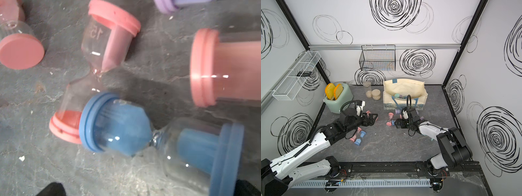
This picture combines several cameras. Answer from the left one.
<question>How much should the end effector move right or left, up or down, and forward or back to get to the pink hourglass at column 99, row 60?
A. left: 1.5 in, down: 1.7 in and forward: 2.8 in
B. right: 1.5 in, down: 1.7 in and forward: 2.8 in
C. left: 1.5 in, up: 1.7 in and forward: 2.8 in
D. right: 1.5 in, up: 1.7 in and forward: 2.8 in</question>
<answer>C</answer>
